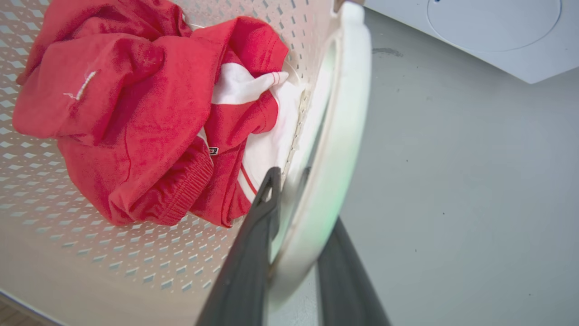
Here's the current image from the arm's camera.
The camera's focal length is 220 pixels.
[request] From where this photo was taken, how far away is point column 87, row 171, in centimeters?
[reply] Close to 18.0 cm.
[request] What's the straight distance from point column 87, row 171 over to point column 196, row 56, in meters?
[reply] I get 0.133 m.
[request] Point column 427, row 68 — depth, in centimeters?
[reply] 31.1 cm, roughly.
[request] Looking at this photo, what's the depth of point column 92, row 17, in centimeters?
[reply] I'd say 18.7 cm.
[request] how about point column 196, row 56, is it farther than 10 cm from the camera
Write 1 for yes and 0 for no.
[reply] 1
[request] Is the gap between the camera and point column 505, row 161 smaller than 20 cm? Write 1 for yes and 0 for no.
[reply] 0
